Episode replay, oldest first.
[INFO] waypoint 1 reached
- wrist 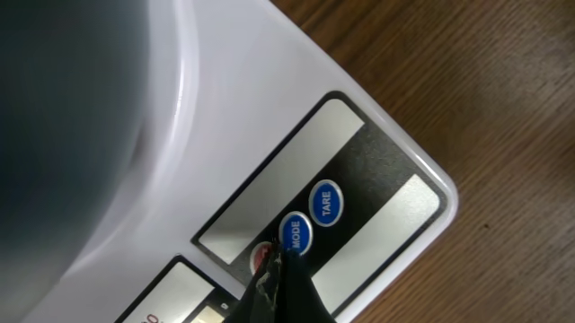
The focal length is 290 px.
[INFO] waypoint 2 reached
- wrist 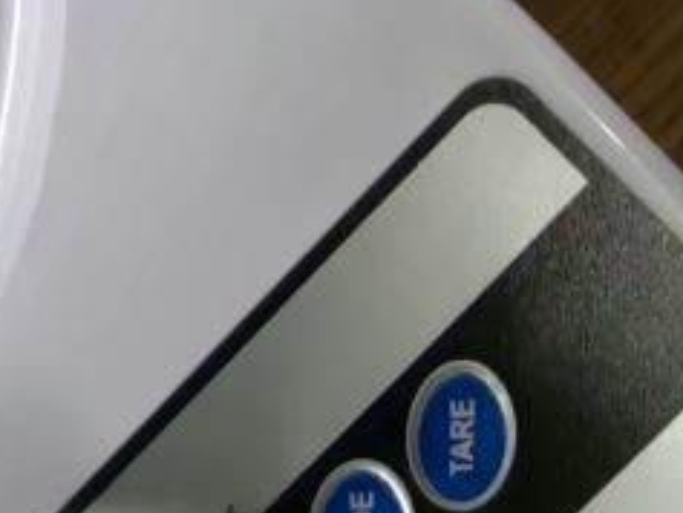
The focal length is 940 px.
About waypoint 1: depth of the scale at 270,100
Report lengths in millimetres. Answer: 91 mm.
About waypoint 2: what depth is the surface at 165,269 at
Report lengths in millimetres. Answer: Roughly 93 mm from the viewpoint.
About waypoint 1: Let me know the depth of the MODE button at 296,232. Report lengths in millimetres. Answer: I'd say 97 mm.
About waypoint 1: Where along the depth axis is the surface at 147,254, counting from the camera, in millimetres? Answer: 97 mm, roughly.
